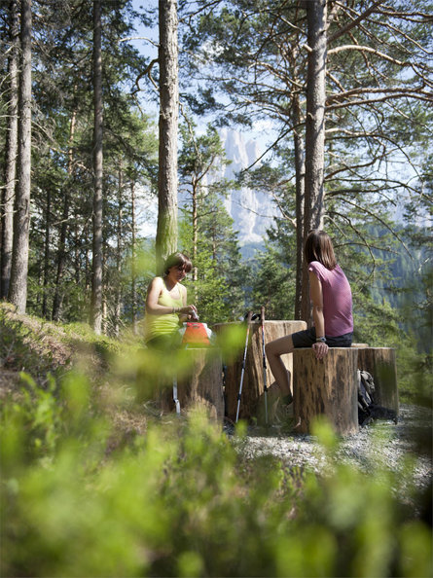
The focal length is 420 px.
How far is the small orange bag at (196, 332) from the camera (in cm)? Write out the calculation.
Opposite edges: (182, 333), (211, 333)
Physical size ≈ 28.3 cm
Apparent size = 211 - 182 = 29 px
Depth = focal length · physical size / apparent size = 420 · 28.3 / 29 = 409.9 cm
